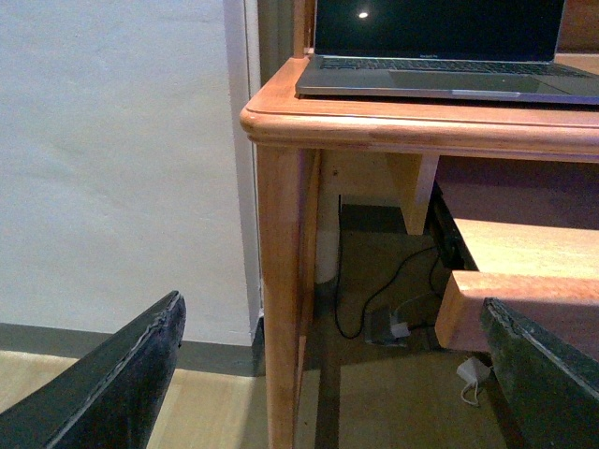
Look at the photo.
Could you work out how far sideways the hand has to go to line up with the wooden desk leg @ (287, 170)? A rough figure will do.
2 cm left

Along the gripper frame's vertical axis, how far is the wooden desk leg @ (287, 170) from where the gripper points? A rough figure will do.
4 cm down

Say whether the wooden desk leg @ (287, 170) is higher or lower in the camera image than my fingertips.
higher

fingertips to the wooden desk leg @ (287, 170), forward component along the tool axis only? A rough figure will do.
around 22 cm

